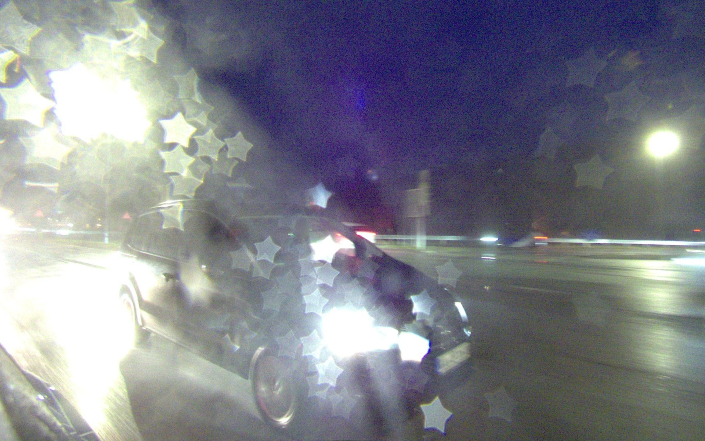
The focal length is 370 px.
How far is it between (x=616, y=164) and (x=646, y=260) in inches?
165

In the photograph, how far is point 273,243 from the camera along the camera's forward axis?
182 inches

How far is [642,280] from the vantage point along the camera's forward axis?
9214 millimetres

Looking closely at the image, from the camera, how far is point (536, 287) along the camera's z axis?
8.24 metres

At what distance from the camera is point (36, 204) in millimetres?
36888

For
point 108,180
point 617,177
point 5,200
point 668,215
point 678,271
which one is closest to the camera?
point 678,271

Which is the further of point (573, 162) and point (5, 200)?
point (5, 200)

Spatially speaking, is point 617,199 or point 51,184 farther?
point 51,184

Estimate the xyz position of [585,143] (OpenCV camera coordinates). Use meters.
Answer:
(10.94, -3.37, 16.80)

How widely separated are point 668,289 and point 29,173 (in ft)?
158

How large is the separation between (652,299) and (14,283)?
14265mm

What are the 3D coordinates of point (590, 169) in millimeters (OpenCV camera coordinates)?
(11151, -2229, 16809)

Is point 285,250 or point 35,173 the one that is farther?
point 35,173

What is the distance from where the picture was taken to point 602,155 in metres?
16.5

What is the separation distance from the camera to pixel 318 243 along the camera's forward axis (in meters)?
4.51

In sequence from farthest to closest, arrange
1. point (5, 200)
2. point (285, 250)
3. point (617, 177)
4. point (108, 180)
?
point (5, 200)
point (108, 180)
point (617, 177)
point (285, 250)

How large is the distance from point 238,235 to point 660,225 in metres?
92.1

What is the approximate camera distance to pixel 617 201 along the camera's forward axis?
53.4ft

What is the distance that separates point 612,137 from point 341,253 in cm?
1707

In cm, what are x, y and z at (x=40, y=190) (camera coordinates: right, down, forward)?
(-3103, -285, 3715)

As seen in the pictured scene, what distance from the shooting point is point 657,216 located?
238ft

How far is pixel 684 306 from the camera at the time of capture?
254 inches

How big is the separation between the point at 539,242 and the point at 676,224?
67077mm
